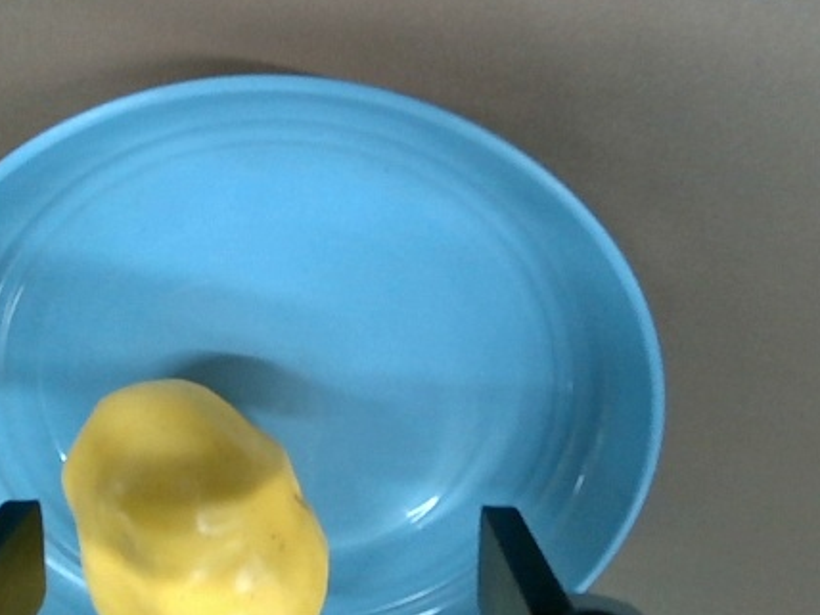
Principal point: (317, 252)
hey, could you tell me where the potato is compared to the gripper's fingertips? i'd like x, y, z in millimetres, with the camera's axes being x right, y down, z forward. -14, 8, 0
